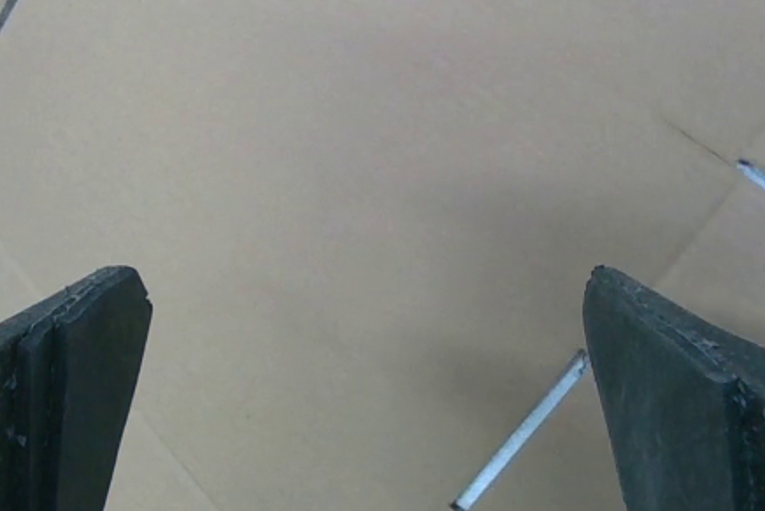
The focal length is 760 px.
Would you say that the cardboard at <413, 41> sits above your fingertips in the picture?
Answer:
Yes.
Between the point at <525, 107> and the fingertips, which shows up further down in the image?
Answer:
The fingertips are further down in the image.
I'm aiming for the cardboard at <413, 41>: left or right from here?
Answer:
Right!
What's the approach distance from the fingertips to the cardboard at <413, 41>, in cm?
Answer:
Around 10.4 cm forward.
